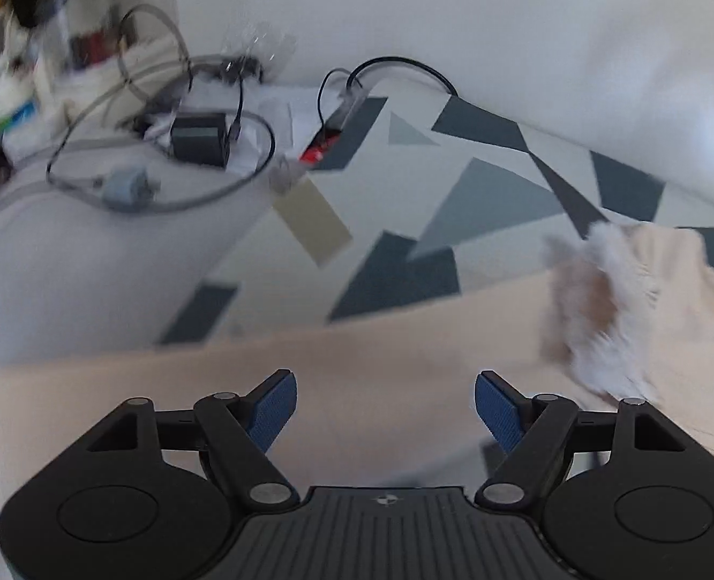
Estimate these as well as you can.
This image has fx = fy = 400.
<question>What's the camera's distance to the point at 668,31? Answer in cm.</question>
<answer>roughly 25.4 cm</answer>
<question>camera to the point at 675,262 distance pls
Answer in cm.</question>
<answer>roughly 27.0 cm</answer>
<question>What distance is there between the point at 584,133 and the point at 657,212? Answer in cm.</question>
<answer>roughly 13.2 cm</answer>
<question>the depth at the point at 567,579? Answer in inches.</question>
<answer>roughly 1.5 in</answer>
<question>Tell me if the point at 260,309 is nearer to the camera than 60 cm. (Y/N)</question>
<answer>Y</answer>
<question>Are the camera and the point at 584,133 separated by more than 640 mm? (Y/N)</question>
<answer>N</answer>
